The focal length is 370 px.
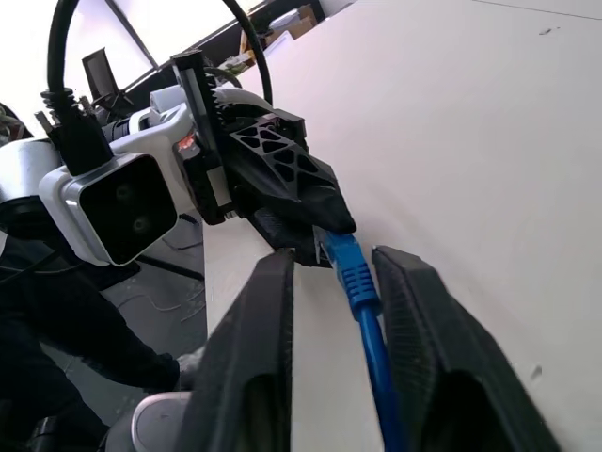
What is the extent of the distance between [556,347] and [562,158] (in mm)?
117

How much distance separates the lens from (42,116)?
142mm

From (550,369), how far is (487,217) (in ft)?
0.286

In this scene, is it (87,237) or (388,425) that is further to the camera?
(87,237)

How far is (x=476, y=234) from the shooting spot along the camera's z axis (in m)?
0.209

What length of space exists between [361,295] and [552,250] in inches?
5.52

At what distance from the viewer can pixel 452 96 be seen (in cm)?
30.5

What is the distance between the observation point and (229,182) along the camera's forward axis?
0.168m

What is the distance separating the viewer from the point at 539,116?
24.5cm

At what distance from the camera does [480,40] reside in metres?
0.345

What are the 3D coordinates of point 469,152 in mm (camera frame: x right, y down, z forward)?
(119, -51, 253)

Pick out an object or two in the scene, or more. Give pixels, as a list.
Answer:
- cable (362,312)

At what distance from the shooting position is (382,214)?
10.01 inches

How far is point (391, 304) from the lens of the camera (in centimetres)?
8.1

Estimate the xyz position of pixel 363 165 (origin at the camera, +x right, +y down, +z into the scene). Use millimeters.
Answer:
(55, -50, 302)

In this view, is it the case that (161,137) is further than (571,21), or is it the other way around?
(571,21)

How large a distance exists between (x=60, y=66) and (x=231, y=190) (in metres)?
0.080

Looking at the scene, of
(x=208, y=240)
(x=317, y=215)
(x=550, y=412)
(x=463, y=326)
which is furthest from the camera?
(x=208, y=240)
